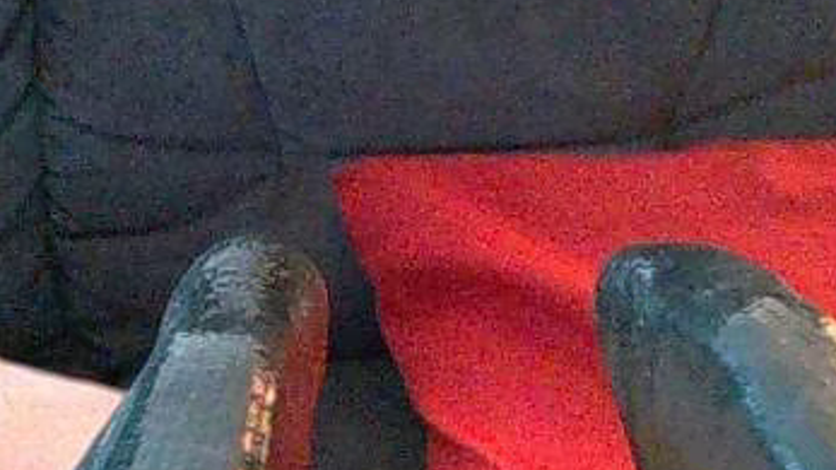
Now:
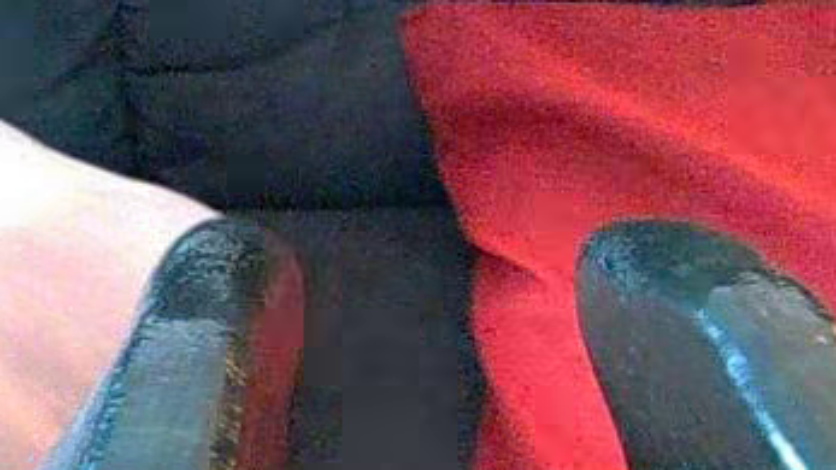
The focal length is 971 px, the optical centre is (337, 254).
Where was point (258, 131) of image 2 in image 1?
hidden
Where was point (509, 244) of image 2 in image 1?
[461, 423]
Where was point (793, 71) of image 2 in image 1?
[726, 222]
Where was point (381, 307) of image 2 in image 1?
out of view
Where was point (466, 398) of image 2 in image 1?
out of view
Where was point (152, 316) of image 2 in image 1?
on the gripper
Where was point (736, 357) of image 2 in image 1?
on the gripper
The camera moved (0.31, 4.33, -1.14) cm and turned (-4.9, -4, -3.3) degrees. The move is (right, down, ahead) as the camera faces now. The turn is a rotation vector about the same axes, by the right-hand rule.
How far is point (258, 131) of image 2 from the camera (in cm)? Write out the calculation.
Same point in image 1: hidden, so can't triangulate
Depth ~ 57.8 cm
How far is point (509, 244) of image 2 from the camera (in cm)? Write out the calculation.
Same point in image 1: (461, 423)
Lens distortion: small
Without the rotation = (461, 423) rotated by (4.9, 4, 3.3) degrees = (521, 349)
Parallax in y = 349 - 244 = 105 px
Pixels from centre = 349 - 254 = 95 px
Depth = (focal length * move down - pixels from centre * move ahead) / parallax = (971 * 4.33 - 95 * (-1.14)) / 105 = (4204.43 - (-108.3)) / 105 = 4312.73 / 105 = 41.1 cm
